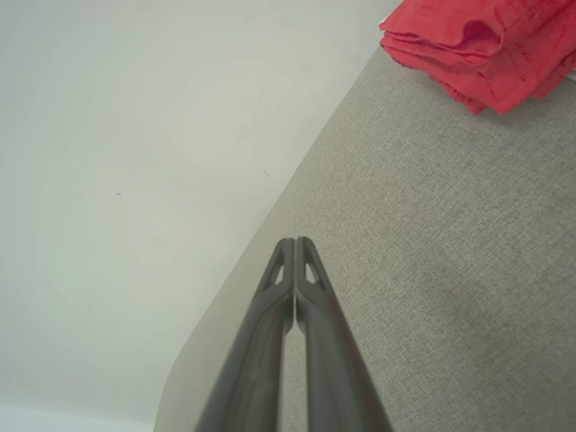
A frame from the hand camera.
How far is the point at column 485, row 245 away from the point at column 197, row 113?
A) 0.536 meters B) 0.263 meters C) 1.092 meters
A
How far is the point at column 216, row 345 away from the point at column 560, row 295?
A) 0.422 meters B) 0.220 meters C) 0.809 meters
A
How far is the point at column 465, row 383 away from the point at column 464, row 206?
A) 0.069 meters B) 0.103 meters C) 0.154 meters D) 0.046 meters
B
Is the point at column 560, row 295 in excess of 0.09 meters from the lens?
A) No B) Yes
B
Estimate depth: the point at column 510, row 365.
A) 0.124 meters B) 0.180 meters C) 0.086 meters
A
